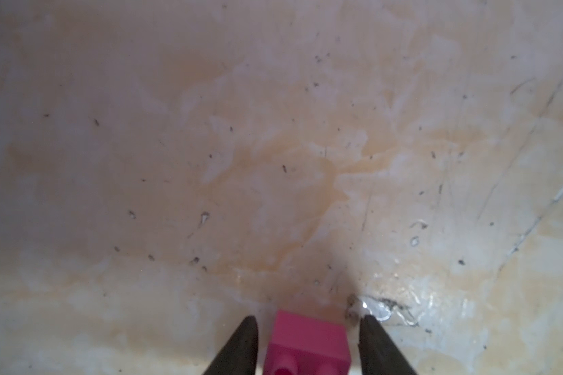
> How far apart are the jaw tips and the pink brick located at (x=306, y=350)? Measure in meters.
0.012 meters.
